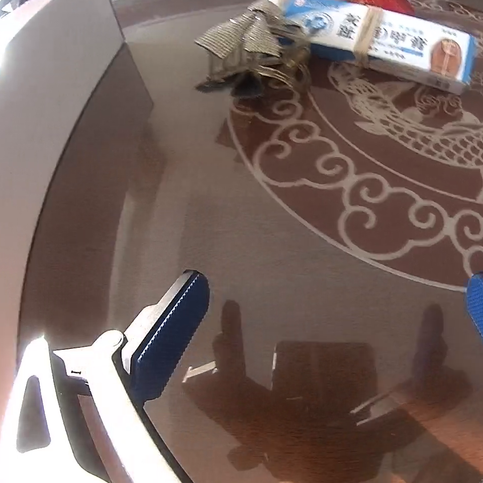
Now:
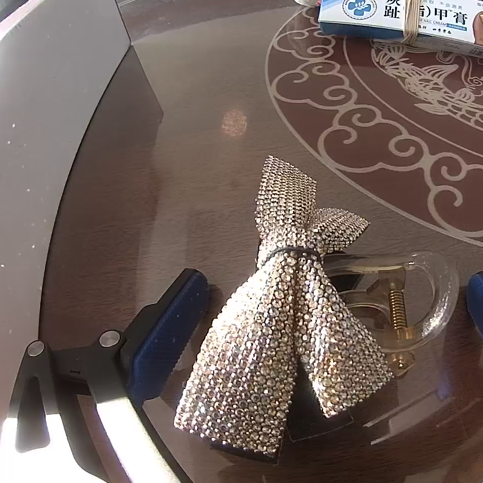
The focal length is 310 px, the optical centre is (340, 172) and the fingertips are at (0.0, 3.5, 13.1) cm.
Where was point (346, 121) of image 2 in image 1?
[284, 136]
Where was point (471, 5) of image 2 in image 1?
[435, 31]
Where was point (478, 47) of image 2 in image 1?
[433, 74]
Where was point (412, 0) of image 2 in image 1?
[369, 22]
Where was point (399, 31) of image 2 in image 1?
[349, 51]
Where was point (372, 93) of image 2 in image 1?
[317, 109]
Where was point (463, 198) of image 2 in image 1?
[376, 221]
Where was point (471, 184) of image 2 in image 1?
[388, 207]
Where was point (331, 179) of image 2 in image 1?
[256, 191]
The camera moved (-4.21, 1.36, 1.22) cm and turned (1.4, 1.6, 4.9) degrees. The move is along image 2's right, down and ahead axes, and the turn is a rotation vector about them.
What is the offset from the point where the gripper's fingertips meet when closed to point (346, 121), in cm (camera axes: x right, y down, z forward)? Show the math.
In image 1: (284, 136)
Lens distortion: small
Without the rotation = (284, 136) rotated by (-1.4, -1.6, -4.9) degrees = (273, 149)
Shift in x = 273 - 346 = -73 px
Pixels from centre = 273 - 340 = -67 px
Depth = (focal length * move right - pixels from centre * move ahead) / shift = (310 * (-4.21) - (-67) * 1.22) / (-73) = (-1305.1 - (-81.74)) / (-73) = -1223.36 / (-73) = 16.8 cm
Right of the camera = (x - centre x) * depth / focal length = (346 - 340) * 16.8 / 310 = 0.3 cm
Down from the camera = (y - centre y) * depth / focal length = (121 - 172) * 16.8 / 310 = -2.8 cm
Offset = (right, down, depth) - fingertips = (0.3, -2.8, 16.8) - (0.0, 3.5, 13.1) = (0.3, -6.3, 3.7) cm
Between the fingers? no
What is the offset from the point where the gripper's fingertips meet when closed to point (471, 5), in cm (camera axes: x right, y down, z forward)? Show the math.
In image 1: (435, 31)
Lens distortion: too large to triangulate
Depth by eye: about 18.7 cm
Right of the camera: about 9.5 cm
Down from the camera: about -12.2 cm
Offset = (right, down, depth) - fingertips = (9.5, -12.2, 18.7) - (0.0, 3.5, 13.1) = (9.5, -15.7, 5.6) cm
Between the fingers? no
